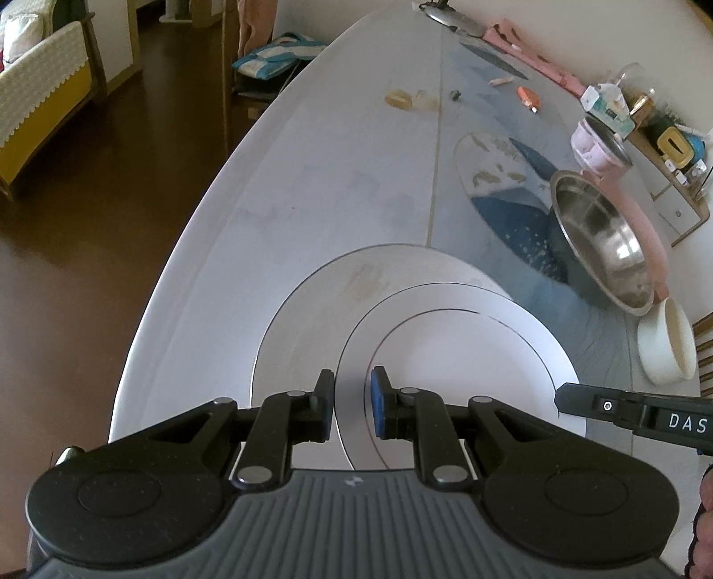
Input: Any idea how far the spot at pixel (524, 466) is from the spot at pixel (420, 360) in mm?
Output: 121 millimetres.
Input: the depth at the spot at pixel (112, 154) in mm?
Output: 1110 millimetres.
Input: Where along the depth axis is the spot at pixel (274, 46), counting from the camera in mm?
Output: 820 millimetres.
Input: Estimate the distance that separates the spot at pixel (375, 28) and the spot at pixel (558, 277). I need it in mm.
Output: 587 millimetres.
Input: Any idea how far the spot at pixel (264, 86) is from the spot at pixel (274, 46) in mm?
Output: 174 millimetres.
